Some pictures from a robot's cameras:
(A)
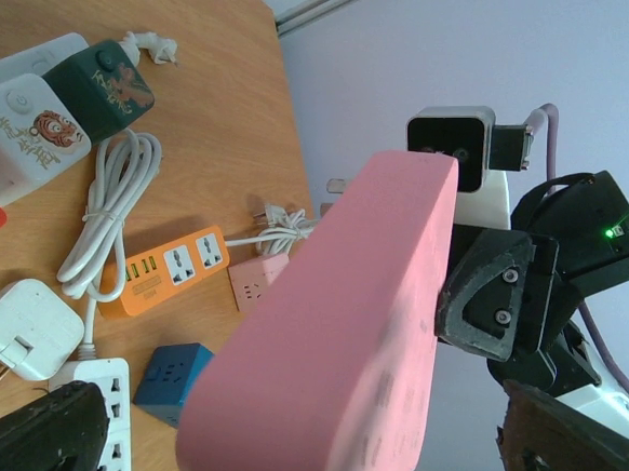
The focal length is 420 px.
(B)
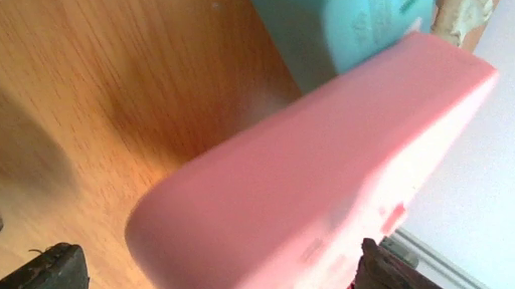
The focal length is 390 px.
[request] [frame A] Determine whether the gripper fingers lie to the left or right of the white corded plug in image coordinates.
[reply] Right.
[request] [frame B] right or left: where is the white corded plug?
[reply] Right.
